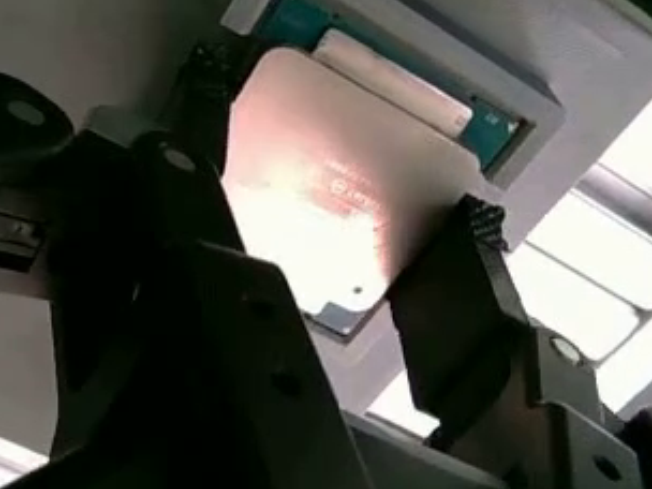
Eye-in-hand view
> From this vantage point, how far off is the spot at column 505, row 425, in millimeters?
Approx. 110 millimeters
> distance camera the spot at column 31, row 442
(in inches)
Approx. 7.8 inches
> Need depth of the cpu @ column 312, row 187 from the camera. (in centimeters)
Approx. 14.2 centimeters
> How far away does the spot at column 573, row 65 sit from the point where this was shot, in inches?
Approx. 5.9 inches
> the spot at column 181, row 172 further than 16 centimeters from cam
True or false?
False
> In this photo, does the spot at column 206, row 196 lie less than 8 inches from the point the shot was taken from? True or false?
True
